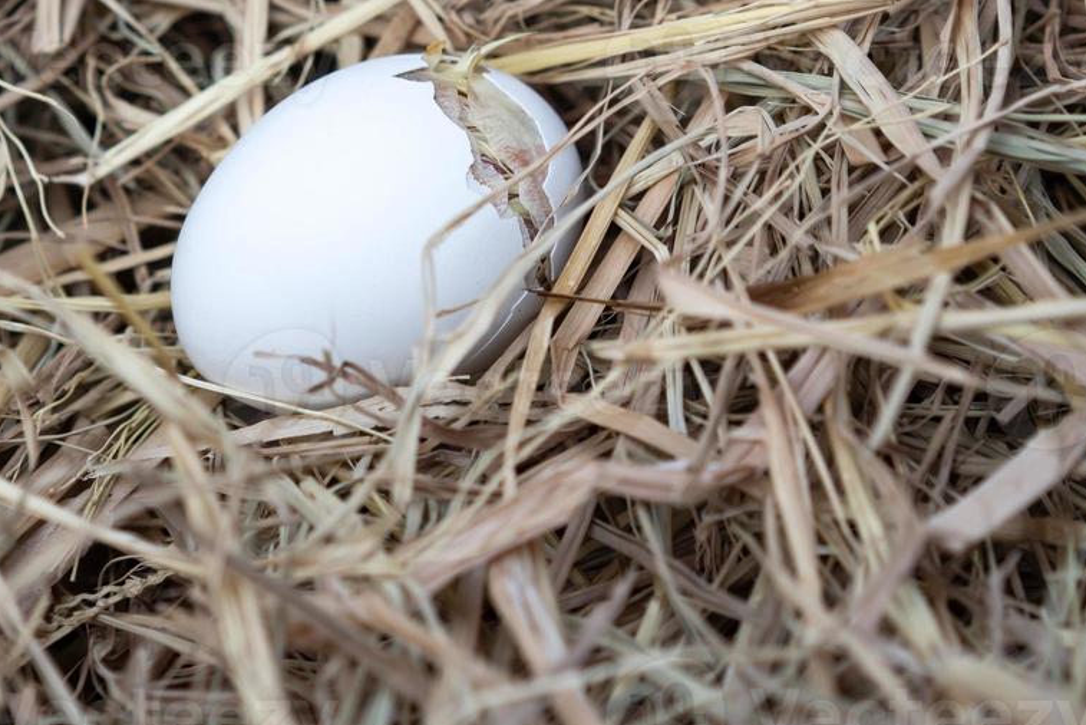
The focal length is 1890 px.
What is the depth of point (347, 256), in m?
0.238
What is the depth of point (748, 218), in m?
0.237
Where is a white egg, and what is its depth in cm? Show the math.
Pixel: (356, 239)
Edge pixels: (180, 332), (563, 134)
Size in the image = √((563 − 180)² + (332 − 134)²) = 431 px
Physical size ≈ 5.5 cm
Distance = focal length × physical size / size in the image = 1890 × 5.5 / 431 = 24.1 cm
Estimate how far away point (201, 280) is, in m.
0.244
